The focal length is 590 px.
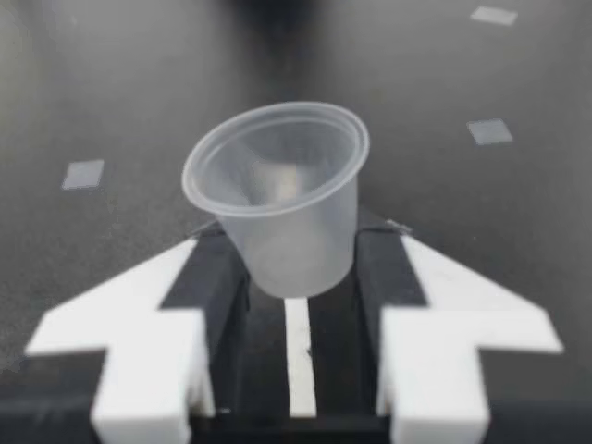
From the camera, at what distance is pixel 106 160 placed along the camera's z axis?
0.308m

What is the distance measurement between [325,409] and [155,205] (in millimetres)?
130

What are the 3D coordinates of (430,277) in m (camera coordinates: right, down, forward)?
(0.019, 0.006, 0.081)

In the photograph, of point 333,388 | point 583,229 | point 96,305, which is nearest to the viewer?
point 96,305

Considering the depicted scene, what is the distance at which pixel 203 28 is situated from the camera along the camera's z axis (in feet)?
1.351

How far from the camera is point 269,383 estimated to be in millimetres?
208

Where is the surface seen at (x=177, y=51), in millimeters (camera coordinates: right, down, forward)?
(-77, -118, 390)

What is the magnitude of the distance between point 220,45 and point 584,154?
23.4cm

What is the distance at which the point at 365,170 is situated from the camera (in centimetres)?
28.5

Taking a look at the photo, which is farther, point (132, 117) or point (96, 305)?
point (132, 117)

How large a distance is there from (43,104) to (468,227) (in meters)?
0.258

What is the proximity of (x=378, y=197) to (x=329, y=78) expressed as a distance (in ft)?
0.363

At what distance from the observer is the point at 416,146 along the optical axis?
0.969ft

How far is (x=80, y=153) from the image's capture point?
315 millimetres

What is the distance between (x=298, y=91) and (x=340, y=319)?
0.164 meters

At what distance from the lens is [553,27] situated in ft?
1.223

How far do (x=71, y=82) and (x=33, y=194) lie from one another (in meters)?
0.110

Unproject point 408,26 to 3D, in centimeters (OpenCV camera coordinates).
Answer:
(7.6, -13.5, 38.9)

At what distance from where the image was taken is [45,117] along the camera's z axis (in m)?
0.344

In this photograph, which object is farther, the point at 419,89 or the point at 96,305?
the point at 419,89

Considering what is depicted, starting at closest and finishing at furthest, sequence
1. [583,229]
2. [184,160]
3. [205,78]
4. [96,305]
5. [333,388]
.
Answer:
[96,305] → [333,388] → [583,229] → [184,160] → [205,78]

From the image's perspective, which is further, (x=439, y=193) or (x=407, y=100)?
(x=407, y=100)

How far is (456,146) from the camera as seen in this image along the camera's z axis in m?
0.293
